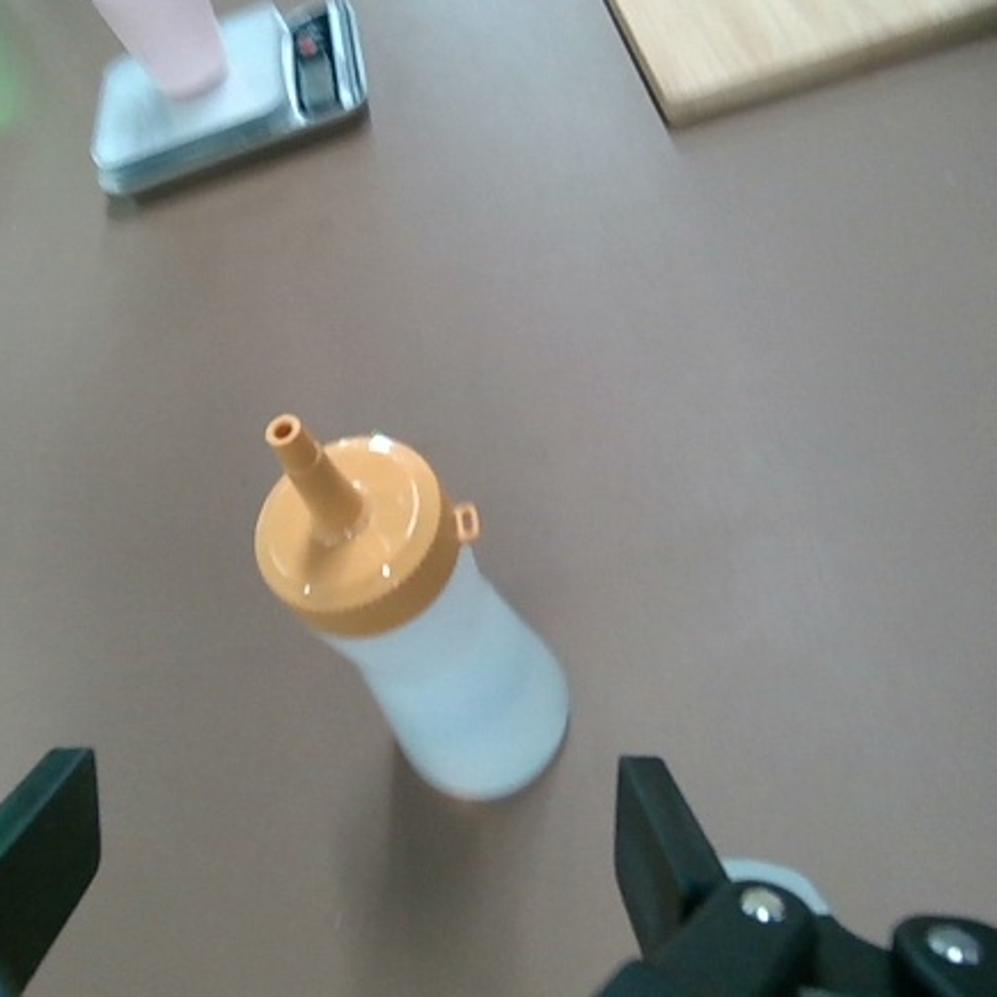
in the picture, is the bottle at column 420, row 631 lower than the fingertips No
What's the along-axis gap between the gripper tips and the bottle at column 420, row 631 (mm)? 75mm
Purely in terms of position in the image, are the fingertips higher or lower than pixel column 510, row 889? Higher
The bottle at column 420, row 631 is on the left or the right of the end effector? Right
